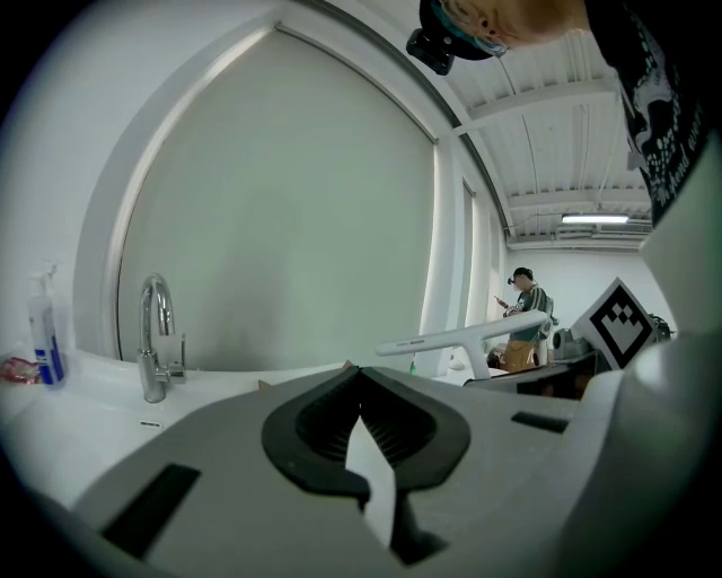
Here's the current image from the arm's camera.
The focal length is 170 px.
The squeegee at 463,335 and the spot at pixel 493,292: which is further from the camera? the spot at pixel 493,292
